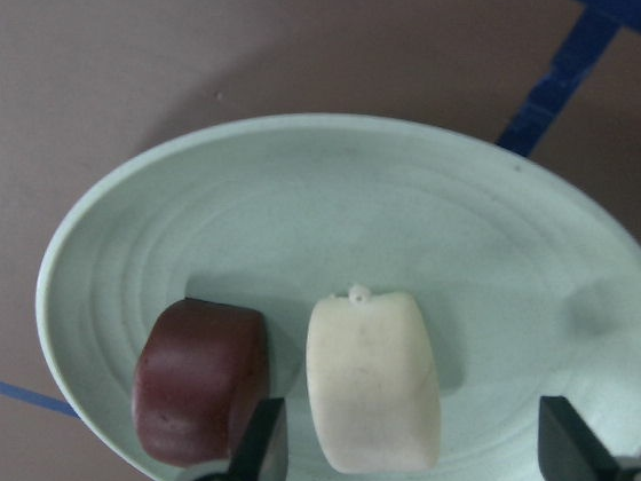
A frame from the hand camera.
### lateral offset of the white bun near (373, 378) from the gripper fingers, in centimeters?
1.1 centimeters to the left.

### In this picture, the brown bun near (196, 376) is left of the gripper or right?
Left, that's it.

